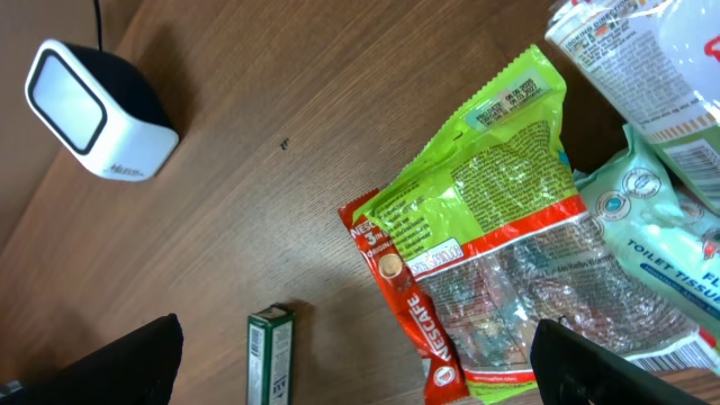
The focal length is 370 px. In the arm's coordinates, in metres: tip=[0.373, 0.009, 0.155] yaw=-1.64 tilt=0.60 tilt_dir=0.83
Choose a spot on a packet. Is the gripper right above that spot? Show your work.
Packet: pixel (480, 213)
Spot straight below the gripper: (464, 250)
Offset right in the image ≈ 0.009 m
Offset up in the image ≈ 0.023 m
Image right, in the arm's axes = (cos(yaw), sin(yaw)) = (cos(-1.64), sin(-1.64)) = (-0.069, -0.998)
Image up, in the arm's axes = (-sin(yaw), cos(yaw)) = (0.998, -0.069)
Move = offset right × image right + offset up × image up = 0.009 × (-0.069, -0.998) + 0.023 × (0.998, -0.069) = (0.022, -0.011) m
Goal = tip + move = (0.373, 0.009) + (0.022, -0.011) = (0.395, -0.002) m
Distance to move = √(0.022² + (-0.011)²) = 0.025 m
Lined up (within 0.02 m)? 0.025 ≥ 0.02, so no
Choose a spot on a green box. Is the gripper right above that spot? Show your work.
Green box: pixel (271, 324)
Spot straight below the gripper: (464, 250)
Offset right in the image ≈ -0.154 m
Offset up in the image ≈ -0.078 m
Image right, in the arm's axes = (cos(yaw), sin(yaw)) = (cos(-1.64), sin(-1.64)) = (-0.069, -0.998)
Image up, in the arm's axes = (-sin(yaw), cos(yaw)) = (0.998, -0.069)
Move = offset right × image right + offset up × image up = -0.154 × (-0.069, -0.998) + (-0.078) × (0.998, -0.069) = (-0.067, 0.159) m
Goal = tip + move = (0.373, 0.009) + (-0.067, 0.159) = (0.306, 0.168) m
Distance to move = √((-0.067)² + 0.159²) = 0.173 m
Lined up (within 0.02 m)? 0.173 ≥ 0.02, so no
